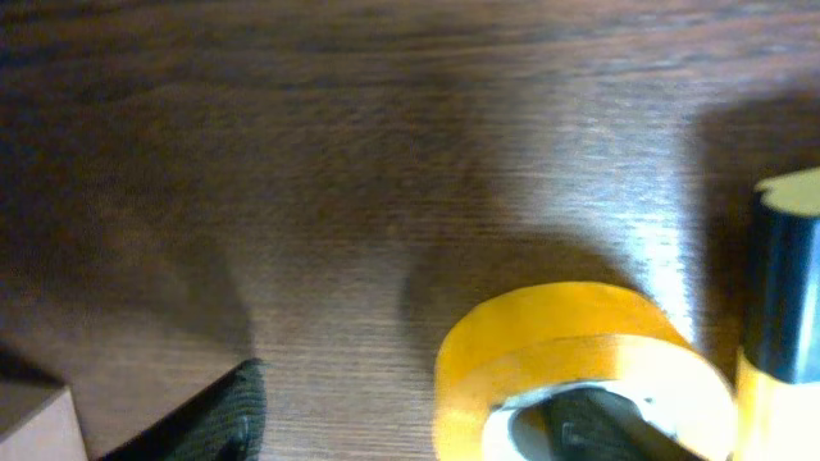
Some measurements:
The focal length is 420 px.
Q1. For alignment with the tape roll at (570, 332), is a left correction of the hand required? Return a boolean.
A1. False

